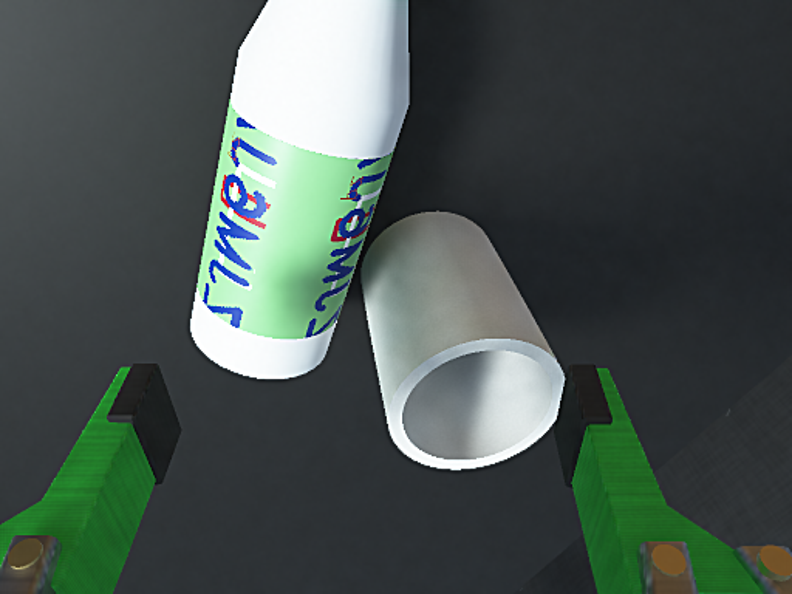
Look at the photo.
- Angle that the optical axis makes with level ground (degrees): 53°
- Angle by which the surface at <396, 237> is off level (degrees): 89°
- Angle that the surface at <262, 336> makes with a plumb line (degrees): 83°
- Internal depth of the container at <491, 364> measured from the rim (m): 0.062 meters
